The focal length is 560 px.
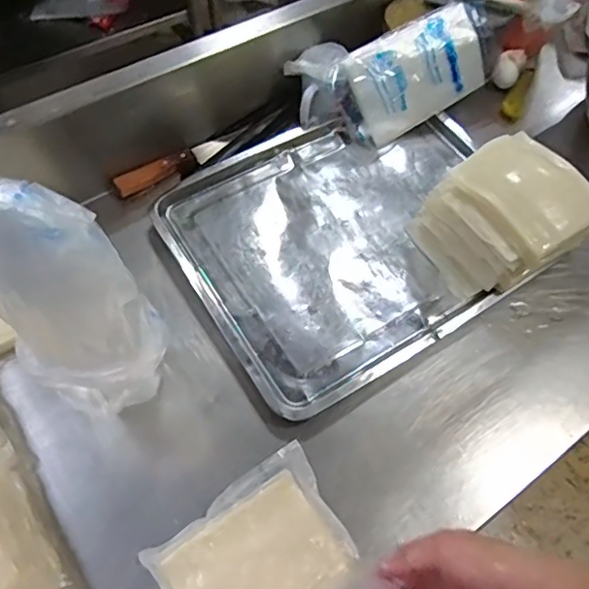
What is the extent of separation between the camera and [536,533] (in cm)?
142.8

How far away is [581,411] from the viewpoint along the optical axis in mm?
661

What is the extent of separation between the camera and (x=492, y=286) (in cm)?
72.3

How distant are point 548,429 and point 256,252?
1.418 ft

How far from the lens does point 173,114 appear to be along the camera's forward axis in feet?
2.855

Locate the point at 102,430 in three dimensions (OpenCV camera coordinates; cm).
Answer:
(-22.4, 15.9, 66.7)

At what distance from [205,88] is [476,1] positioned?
465 millimetres

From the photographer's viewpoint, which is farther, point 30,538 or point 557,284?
point 557,284

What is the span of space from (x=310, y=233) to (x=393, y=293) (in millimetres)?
148

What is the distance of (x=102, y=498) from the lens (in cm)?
63.0

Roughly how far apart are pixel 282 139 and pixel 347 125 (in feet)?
0.349

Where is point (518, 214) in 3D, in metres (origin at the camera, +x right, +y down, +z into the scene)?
(0.278, -0.099, 0.673)

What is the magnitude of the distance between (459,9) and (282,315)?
558 millimetres

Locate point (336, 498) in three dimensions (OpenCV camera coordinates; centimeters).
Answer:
(4.6, 22.2, 60.7)

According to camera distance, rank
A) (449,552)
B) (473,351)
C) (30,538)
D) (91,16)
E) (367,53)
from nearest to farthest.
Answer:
(449,552)
(30,538)
(473,351)
(367,53)
(91,16)

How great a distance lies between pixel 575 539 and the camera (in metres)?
1.417

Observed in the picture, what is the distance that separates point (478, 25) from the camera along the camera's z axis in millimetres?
868

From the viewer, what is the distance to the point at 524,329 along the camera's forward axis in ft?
2.357

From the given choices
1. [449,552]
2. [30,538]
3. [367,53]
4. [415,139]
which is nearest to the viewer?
[449,552]

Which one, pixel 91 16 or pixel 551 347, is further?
pixel 91 16

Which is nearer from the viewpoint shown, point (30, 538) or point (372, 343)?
point (30, 538)

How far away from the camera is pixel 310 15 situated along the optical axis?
928 millimetres

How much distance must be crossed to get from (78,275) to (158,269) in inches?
13.07
